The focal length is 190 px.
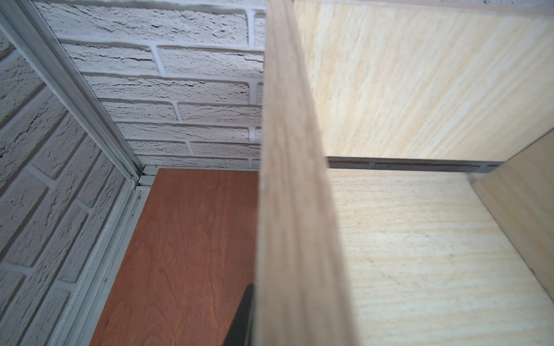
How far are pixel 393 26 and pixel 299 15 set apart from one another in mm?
47

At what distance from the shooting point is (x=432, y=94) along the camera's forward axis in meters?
0.12

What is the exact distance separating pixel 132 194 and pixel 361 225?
1.700 feet

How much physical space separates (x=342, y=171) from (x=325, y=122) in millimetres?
61

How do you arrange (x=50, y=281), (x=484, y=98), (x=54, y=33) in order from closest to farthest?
1. (x=484, y=98)
2. (x=54, y=33)
3. (x=50, y=281)

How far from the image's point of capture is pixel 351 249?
0.455ft

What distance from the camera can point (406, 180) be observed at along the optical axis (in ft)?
0.57

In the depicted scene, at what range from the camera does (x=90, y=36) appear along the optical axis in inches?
11.10

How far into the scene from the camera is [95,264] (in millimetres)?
382

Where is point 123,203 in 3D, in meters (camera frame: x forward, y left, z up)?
(0.451, 0.361, -0.068)

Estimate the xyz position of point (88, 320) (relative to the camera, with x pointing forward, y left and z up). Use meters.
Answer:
(0.333, 0.334, -0.245)

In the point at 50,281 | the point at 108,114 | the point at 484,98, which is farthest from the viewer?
the point at 108,114

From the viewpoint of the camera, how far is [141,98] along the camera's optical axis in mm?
360

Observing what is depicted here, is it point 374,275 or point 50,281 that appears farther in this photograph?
point 50,281

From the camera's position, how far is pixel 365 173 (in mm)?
177

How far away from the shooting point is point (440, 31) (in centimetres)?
10.0

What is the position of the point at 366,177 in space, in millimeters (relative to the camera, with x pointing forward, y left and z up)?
(174, -79, -4)

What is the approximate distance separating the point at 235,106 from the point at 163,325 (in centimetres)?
36.9

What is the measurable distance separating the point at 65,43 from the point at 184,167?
284 mm

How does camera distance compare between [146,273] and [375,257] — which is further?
[146,273]

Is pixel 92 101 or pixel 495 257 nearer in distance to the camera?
pixel 495 257

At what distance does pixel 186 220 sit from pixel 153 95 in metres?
0.23

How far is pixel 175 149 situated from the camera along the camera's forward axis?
0.46 meters
